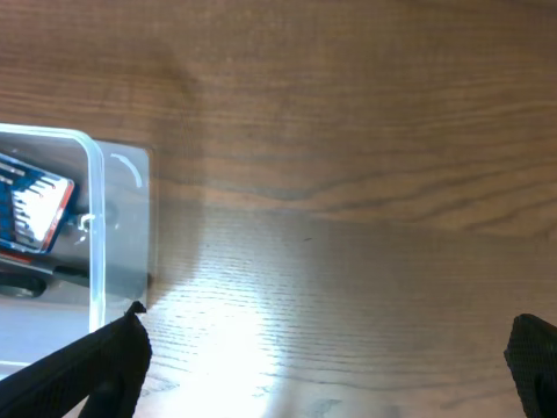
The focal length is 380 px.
To line up with the container at (12, 330), the gripper must shift left.
Along the tool axis, the container at (12, 330) sits beyond the tool tip by 214 mm.
